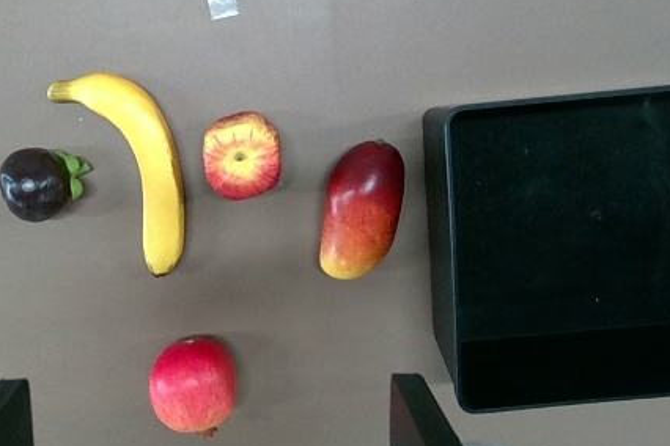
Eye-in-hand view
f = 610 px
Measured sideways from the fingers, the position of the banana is 10.5cm left.
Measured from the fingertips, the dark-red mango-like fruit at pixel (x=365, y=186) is 34.3cm away.
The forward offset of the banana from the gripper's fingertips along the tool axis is 34.7cm.
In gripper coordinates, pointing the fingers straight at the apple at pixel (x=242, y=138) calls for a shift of 0.2cm right and 5.2cm up.
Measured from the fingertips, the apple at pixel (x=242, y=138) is 32.3cm away.
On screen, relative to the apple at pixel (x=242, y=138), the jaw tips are lower.
